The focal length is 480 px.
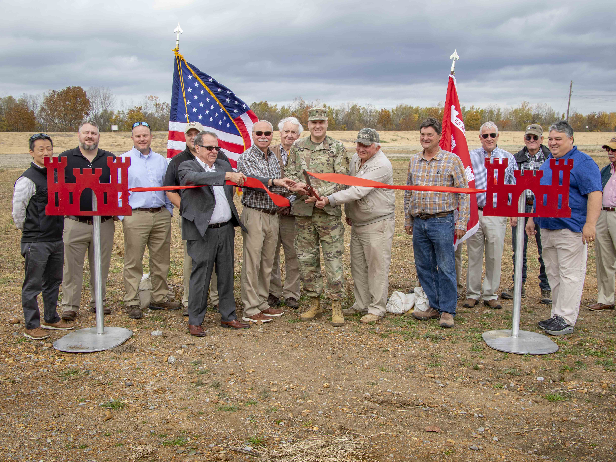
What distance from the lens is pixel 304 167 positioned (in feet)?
19.4

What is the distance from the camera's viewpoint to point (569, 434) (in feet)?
11.6

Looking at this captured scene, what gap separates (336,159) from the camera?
5962mm

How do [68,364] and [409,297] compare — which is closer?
[68,364]

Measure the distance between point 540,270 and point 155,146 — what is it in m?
33.5

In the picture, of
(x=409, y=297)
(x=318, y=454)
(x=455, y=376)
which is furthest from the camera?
(x=409, y=297)

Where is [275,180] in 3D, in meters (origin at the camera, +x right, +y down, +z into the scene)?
(-0.39, -0.61, 5.81)

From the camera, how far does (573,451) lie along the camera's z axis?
3308mm

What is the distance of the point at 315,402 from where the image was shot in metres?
4.09

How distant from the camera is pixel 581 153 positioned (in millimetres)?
5385

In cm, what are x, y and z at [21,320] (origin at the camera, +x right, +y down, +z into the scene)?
(-357, 111, 610)

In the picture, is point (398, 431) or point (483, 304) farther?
point (483, 304)

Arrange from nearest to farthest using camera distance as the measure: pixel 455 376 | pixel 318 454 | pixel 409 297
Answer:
pixel 318 454 < pixel 455 376 < pixel 409 297

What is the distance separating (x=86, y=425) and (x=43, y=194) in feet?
9.07

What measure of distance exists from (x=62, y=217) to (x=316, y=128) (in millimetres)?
3127

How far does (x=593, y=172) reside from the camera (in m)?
5.24

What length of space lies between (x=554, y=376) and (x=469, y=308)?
83.9 inches

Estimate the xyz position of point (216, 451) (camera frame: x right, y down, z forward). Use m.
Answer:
(-0.64, 1.55, 3.41)

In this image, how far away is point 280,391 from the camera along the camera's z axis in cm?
428

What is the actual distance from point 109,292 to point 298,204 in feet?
11.1

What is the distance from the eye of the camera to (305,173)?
19.2 ft

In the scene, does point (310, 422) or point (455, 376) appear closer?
point (310, 422)

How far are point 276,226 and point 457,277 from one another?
284 cm
